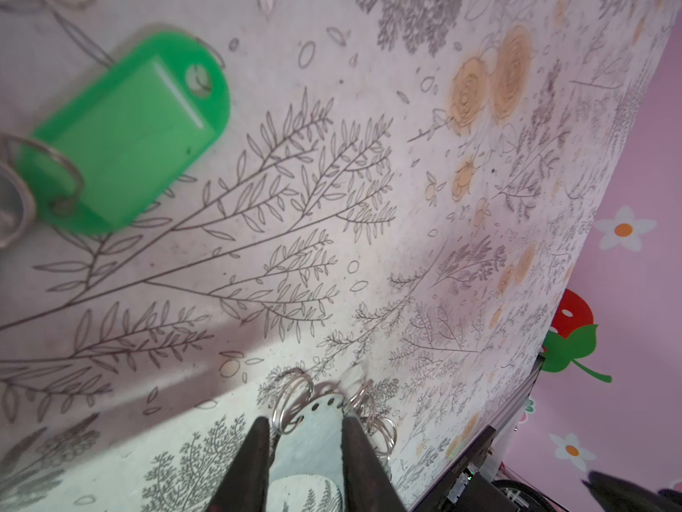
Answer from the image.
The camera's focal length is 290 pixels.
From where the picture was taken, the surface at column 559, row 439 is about 23.2 inches away.
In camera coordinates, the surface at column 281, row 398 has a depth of 4.7 inches.
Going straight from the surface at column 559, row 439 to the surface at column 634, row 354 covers 8.3 inches.
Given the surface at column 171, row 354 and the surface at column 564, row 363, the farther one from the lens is the surface at column 564, row 363.
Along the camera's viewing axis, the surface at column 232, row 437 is 4.2 inches out.
